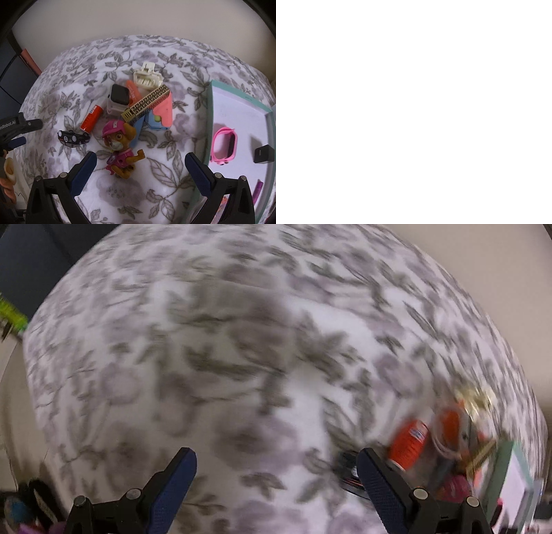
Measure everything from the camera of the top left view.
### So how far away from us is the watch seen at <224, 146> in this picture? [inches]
Looks like 5.3 inches.

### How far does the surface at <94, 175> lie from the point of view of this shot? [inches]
Estimated at 6.0 inches.

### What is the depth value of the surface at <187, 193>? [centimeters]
About 12.1 centimeters.

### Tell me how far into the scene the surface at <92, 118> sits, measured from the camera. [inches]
Looks like 6.9 inches.

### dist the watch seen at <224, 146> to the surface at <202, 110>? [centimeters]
About 7.8 centimeters apart.

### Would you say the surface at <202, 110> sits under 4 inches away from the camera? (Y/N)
N

